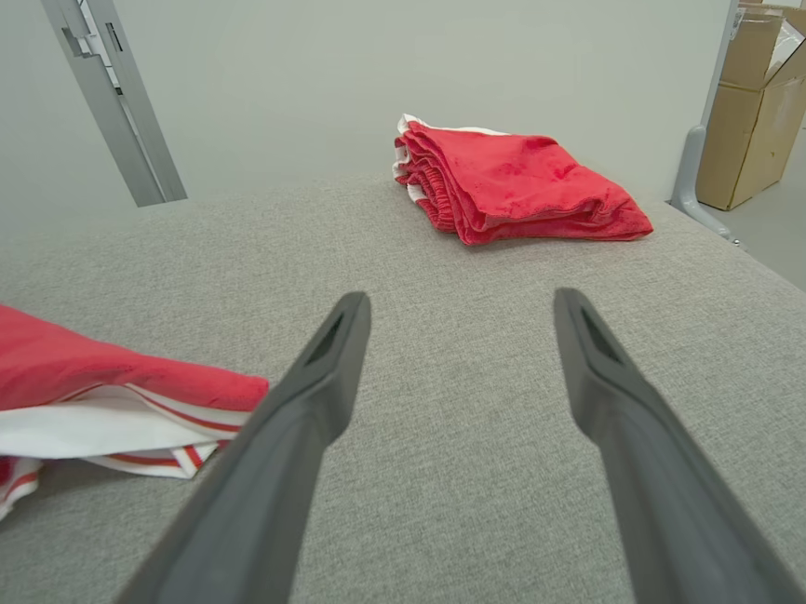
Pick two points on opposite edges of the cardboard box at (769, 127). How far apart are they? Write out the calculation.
Actual size ≈ 45.1 cm
Edges: (750, 197), (802, 9)
Apparent size = √((802 − 750)² + (197 − 9)²) = 195 px
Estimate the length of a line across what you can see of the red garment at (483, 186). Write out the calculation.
Actual size ≈ 21.4 cm
Edges: (396, 173), (642, 211)
Apparent size = √((642 − 396)² + (211 − 173)²) = 249 px
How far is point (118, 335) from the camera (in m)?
0.27
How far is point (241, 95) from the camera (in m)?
0.66
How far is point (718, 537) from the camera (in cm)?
5.8
